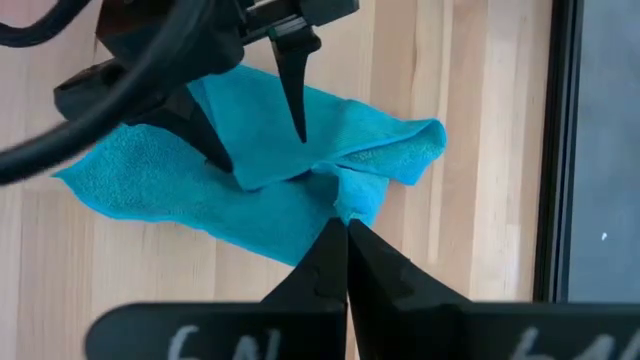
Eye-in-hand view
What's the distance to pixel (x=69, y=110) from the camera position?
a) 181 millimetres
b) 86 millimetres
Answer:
a)
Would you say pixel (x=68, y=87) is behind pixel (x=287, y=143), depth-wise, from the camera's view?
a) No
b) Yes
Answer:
a)
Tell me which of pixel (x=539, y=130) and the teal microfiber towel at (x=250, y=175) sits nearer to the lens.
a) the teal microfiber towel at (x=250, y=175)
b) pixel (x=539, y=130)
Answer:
a)
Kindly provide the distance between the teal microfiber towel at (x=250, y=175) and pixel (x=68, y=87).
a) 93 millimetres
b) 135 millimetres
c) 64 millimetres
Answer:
b)
